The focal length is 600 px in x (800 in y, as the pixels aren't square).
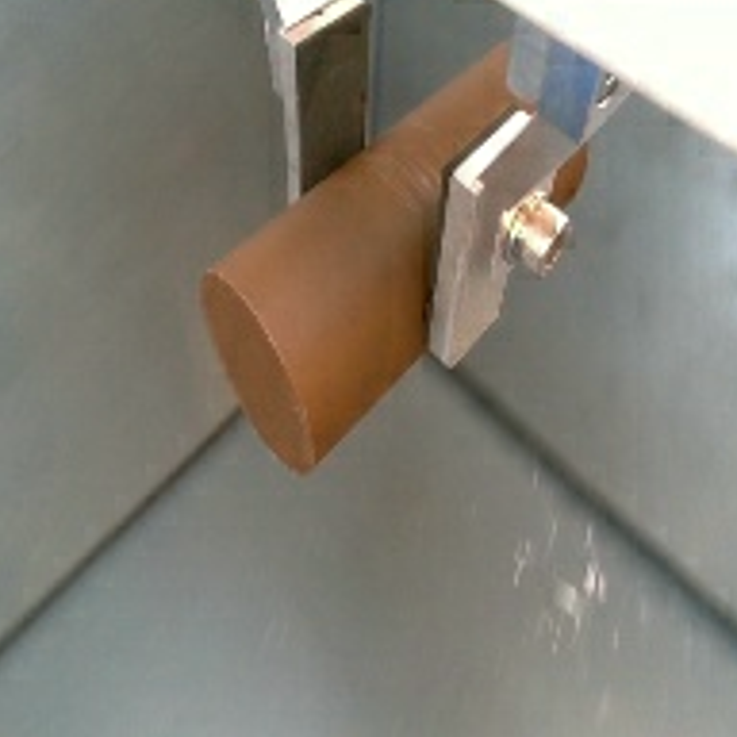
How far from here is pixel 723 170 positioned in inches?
10.99

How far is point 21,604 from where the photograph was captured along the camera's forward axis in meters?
0.27

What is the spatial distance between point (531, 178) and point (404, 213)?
0.097ft

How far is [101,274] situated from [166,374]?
4.8cm

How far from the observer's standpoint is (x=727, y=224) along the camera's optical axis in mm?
278

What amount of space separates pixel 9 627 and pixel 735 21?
0.31 meters

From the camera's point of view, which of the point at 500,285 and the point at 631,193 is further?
the point at 631,193

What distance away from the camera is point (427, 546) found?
0.30 m

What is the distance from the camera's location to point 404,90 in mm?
358

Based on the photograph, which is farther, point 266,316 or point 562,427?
point 562,427

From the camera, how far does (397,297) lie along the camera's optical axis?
0.436ft

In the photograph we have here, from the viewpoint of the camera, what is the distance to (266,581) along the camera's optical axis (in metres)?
0.29

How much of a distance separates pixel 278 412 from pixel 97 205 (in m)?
0.20

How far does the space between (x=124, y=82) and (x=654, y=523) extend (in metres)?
0.30

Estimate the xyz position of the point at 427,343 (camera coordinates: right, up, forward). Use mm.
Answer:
(14, 4, 145)

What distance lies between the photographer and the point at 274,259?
125 millimetres

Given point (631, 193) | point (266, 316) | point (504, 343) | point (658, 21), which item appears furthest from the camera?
point (504, 343)

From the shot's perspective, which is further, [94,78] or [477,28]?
[477,28]

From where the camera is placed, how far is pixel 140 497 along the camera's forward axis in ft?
0.97

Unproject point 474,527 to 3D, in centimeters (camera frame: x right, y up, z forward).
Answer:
(5.3, -6.0, 30.3)

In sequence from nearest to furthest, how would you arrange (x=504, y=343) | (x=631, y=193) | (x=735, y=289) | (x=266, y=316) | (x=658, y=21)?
(x=658, y=21), (x=266, y=316), (x=735, y=289), (x=631, y=193), (x=504, y=343)

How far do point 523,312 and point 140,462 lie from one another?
206 mm

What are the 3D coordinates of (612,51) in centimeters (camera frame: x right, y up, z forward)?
(3.0, 2.9, 7.4)
